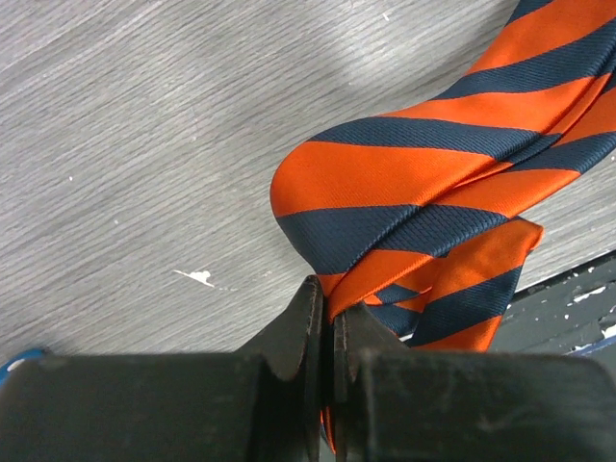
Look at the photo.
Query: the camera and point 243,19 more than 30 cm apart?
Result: no
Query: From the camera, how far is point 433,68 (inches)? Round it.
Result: I'd estimate 8 in.
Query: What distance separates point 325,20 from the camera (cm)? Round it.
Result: Looks like 19 cm.
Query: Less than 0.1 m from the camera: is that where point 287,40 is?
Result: no
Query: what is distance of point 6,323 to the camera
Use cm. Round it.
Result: It's 26 cm away.
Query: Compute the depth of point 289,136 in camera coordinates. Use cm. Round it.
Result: I'd estimate 21 cm.
